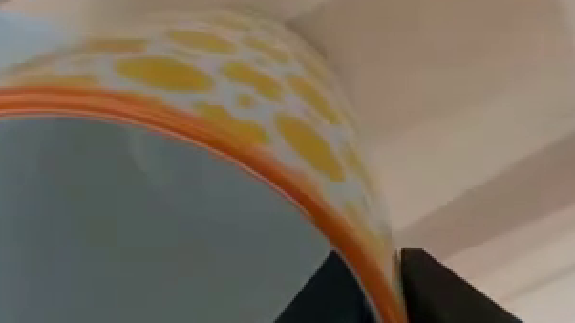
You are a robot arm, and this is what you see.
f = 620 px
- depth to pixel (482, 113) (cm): 17.9
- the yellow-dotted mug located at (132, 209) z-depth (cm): 16.2
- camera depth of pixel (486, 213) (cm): 19.6
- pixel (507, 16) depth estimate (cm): 16.6
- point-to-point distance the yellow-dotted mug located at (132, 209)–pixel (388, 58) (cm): 8.0
